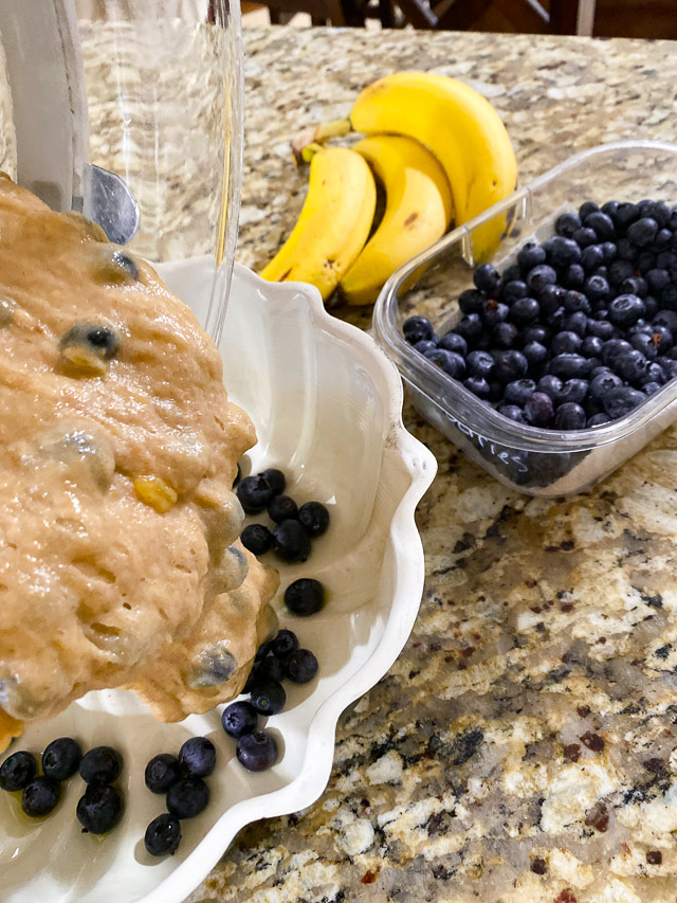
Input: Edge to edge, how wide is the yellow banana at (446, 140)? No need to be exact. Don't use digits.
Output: four centimetres
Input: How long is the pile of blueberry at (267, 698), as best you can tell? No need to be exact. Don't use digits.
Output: five centimetres
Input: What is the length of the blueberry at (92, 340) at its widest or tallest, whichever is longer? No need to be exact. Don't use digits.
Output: two centimetres
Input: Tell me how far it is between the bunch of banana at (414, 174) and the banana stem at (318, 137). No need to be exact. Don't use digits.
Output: eight centimetres
